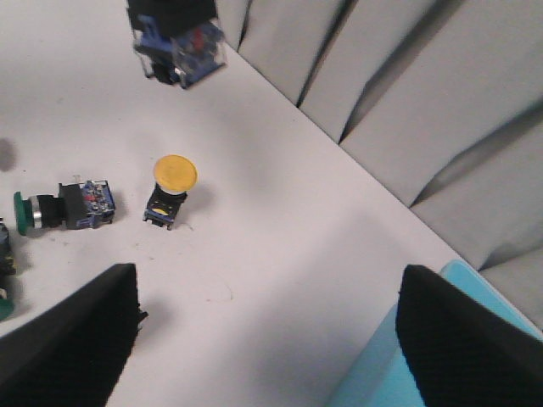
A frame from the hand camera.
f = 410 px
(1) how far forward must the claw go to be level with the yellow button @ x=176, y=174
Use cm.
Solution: 24.7 cm
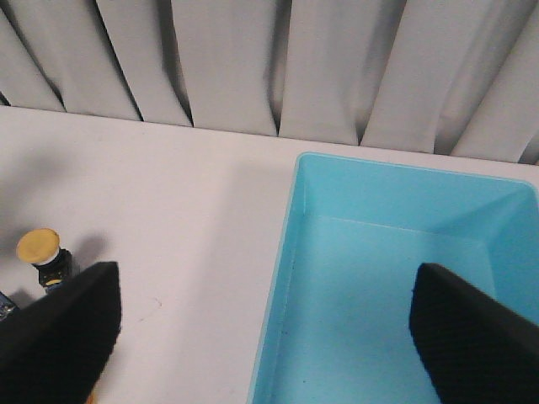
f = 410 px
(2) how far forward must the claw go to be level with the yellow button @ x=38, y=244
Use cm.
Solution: 25.4 cm
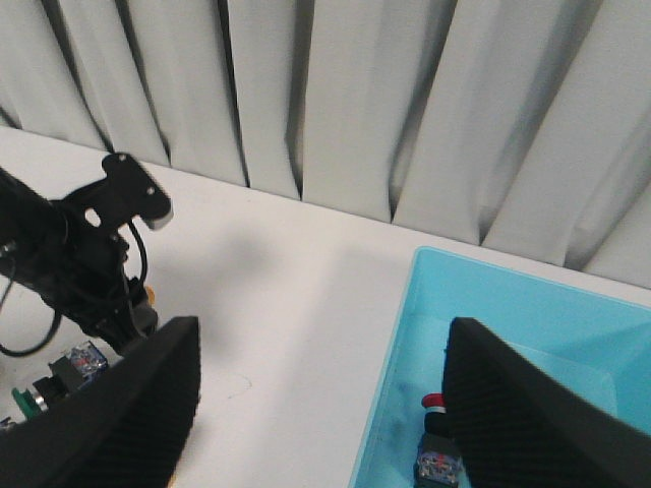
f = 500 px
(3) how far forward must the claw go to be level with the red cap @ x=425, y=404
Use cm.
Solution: 27.4 cm
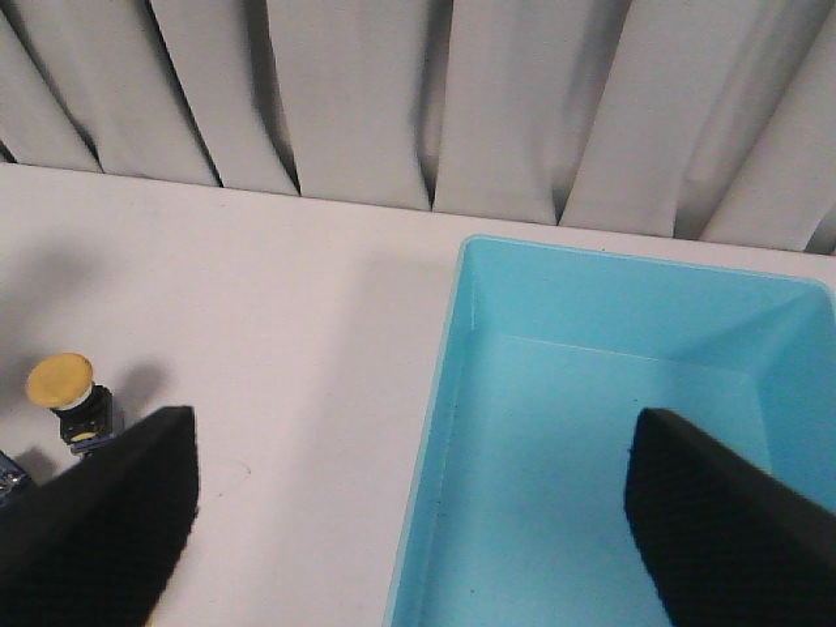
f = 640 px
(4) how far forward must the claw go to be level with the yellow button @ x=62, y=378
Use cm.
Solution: 25.5 cm
